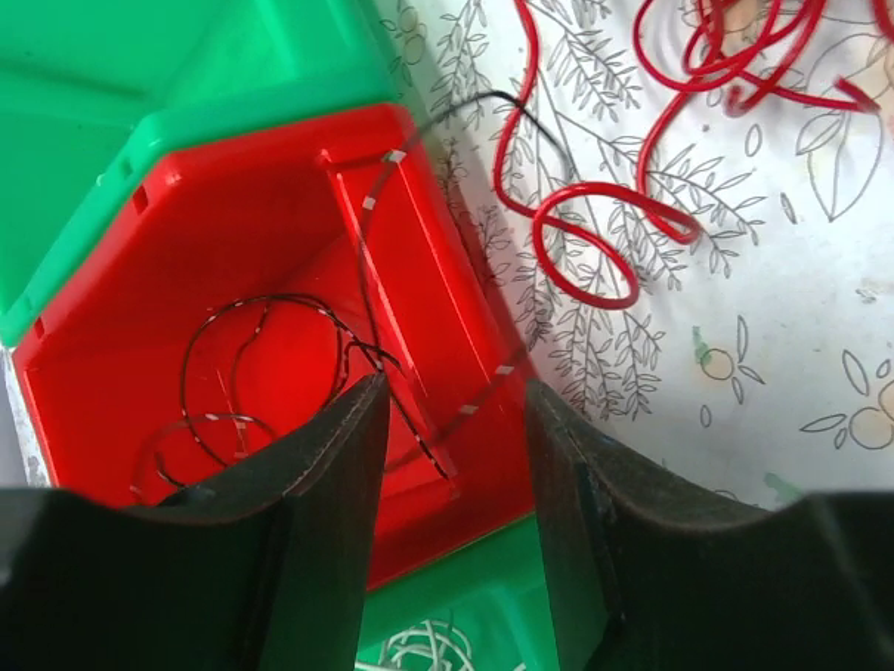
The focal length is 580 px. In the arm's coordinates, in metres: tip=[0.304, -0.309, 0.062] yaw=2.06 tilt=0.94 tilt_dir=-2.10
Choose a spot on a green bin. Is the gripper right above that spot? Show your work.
Green bin: pixel (136, 61)
Going straight down, the gripper lands at: (462, 389)
Offset right in the image ~ -0.188 m
Offset up in the image ~ 0.121 m
Image right, in the arm's axes = (cos(yaw), sin(yaw)) = (cos(2.06), sin(2.06)) = (-0.470, 0.883)
Image up, in the arm's axes = (-sin(yaw), cos(yaw)) = (-0.883, -0.470)
Move = offset right * image right + offset up * image up = -0.188 * (-0.470, 0.883) + 0.121 * (-0.883, -0.470) = (-0.018, -0.223) m
Goal = tip + move = (0.304, -0.309) + (-0.018, -0.223) = (0.286, -0.532) m
Length of the move = sqrt((-0.018)**2 + (-0.223)**2) = 0.224 m
Lined up (within 0.02 m)? 0.224 >= 0.02, so no
